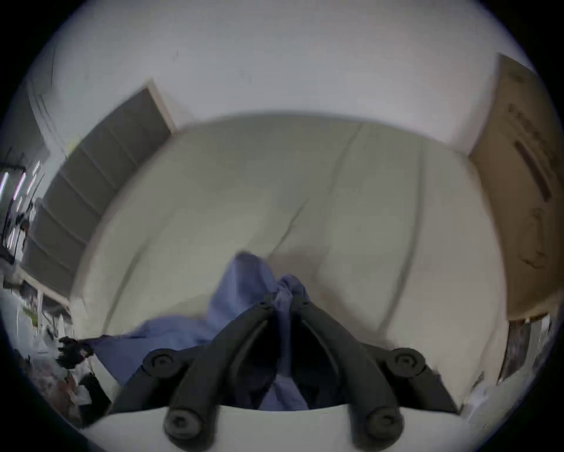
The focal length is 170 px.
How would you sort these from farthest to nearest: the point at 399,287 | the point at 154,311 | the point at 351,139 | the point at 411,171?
the point at 351,139 > the point at 411,171 > the point at 154,311 > the point at 399,287

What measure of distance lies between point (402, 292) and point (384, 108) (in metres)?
0.563

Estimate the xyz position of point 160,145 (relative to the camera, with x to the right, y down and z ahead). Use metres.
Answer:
(-0.709, -0.469, 0.728)

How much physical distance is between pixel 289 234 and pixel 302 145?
0.284 m

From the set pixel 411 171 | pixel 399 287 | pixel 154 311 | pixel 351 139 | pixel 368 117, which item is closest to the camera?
pixel 399 287

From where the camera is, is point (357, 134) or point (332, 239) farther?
point (357, 134)

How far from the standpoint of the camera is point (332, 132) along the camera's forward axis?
454mm

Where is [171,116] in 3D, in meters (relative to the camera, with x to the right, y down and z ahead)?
(-0.663, -0.656, 0.713)

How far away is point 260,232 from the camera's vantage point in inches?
11.81

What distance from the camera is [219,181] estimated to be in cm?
40.6

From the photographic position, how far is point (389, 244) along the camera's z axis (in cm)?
24.5

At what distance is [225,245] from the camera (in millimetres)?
298

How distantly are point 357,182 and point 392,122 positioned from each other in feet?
1.212

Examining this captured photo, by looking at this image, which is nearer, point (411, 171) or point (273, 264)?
point (273, 264)

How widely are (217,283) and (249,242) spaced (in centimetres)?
9.2

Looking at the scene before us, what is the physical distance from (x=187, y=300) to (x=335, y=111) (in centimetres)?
70.0

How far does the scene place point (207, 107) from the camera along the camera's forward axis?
2.066ft

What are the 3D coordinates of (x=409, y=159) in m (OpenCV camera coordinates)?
(0.351, -0.184, 0.348)

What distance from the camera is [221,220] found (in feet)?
1.091

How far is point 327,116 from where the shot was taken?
0.521 m

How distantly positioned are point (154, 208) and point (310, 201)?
1.497 feet

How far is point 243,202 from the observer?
13.67 inches

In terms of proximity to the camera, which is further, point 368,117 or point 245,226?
point 368,117
